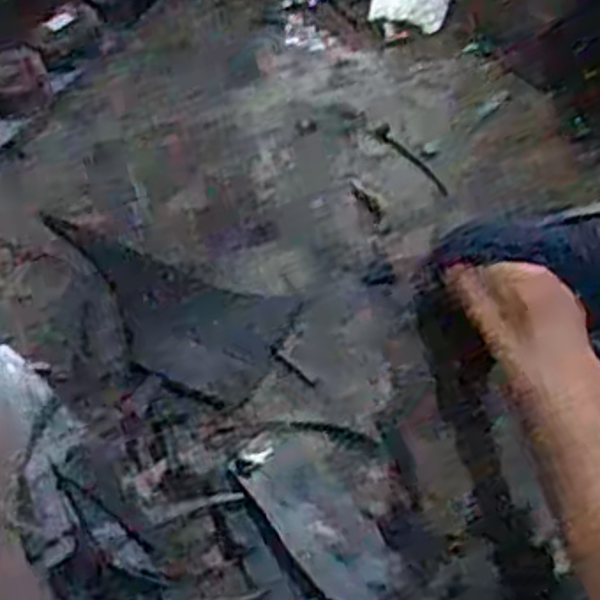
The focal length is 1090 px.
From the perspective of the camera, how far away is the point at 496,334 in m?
0.774

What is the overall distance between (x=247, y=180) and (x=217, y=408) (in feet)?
0.710

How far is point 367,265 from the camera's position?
86.8 cm

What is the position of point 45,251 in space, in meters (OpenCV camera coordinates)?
(-0.206, -0.039, 0.867)

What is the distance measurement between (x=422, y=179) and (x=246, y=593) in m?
0.392

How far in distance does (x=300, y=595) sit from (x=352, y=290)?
0.247 metres

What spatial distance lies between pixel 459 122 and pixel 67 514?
0.491 meters

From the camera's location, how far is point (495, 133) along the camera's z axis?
0.960 metres

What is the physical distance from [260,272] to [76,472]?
22.6 cm

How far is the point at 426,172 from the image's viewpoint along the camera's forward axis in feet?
3.061

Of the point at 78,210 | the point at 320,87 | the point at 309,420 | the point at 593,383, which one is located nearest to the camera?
the point at 593,383

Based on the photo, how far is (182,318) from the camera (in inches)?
33.39

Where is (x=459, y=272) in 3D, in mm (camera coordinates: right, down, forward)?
(118, -20, 816)

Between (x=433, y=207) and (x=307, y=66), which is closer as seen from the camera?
(x=433, y=207)

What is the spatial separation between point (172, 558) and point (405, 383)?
21.5 cm

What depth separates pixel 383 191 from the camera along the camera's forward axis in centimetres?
92.4

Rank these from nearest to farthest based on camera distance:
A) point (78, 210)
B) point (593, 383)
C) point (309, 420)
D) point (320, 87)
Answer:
point (593, 383) → point (309, 420) → point (78, 210) → point (320, 87)

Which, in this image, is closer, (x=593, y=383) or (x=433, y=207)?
(x=593, y=383)

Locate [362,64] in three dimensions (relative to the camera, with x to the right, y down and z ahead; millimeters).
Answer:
(58, -219, 1016)

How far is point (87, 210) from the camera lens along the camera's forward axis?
0.892 metres

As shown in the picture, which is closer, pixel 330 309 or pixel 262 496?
pixel 262 496

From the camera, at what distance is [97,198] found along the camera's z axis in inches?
35.42

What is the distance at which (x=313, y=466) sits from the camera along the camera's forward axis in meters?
0.773
